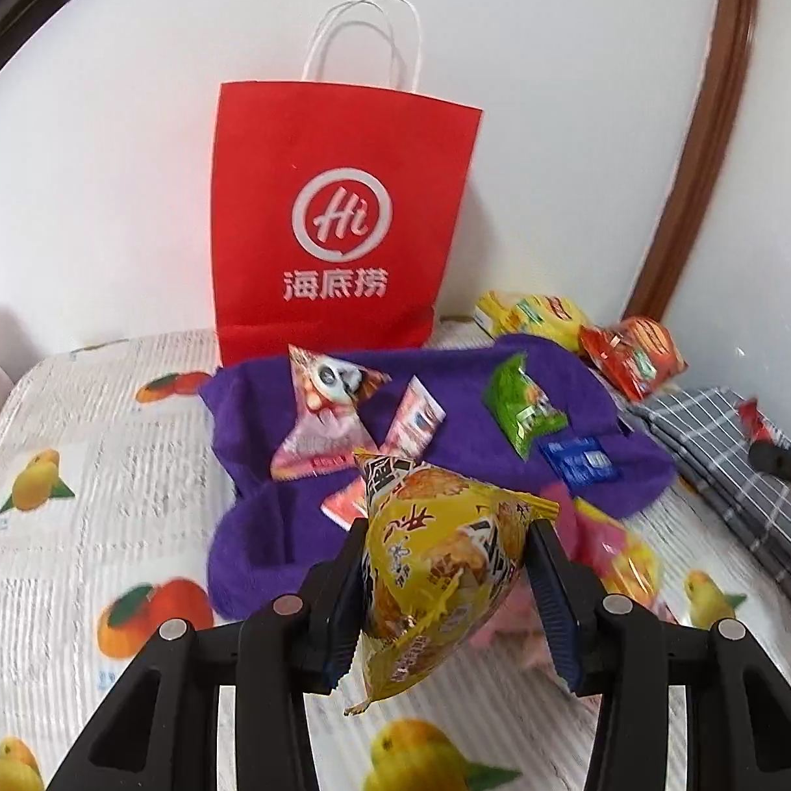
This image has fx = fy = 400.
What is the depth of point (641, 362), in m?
0.46
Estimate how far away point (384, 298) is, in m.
0.37
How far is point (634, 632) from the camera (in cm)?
6.4
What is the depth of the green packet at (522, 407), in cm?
35.6
